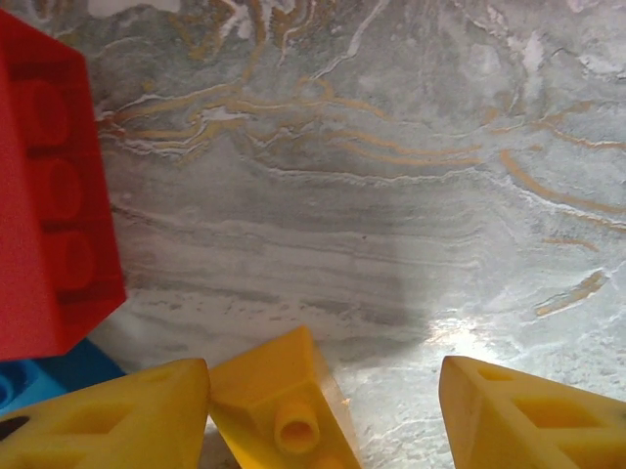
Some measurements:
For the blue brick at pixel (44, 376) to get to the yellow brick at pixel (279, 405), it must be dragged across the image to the right.
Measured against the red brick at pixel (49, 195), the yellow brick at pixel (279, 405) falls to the right in the image.
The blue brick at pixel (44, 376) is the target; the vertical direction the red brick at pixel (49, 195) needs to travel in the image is down.
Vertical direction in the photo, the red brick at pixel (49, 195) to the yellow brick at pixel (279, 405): down.
